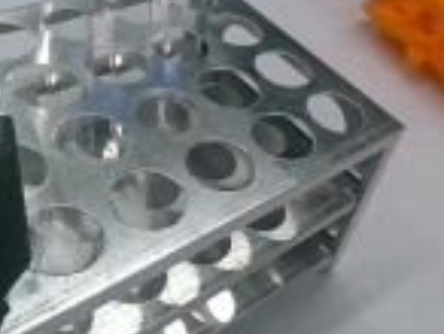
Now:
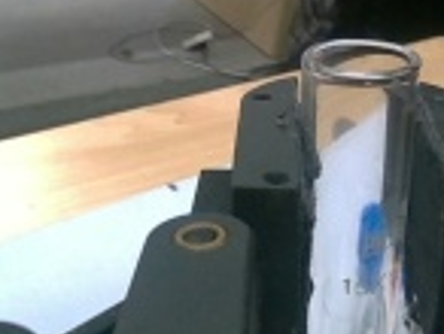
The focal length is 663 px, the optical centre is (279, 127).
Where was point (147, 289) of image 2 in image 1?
on the gripper
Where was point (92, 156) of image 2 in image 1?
out of view
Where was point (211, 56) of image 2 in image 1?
out of view
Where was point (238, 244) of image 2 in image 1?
on the gripper
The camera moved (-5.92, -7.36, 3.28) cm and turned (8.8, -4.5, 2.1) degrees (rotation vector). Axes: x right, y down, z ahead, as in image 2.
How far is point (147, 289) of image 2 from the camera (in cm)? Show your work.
In image 1: it moves with the camera, so can't triangulate
Estimated depth ≈ 6.3 cm
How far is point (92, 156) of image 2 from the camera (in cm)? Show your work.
In image 1: out of view, so can't triangulate
Estimated depth ≈ 40.2 cm
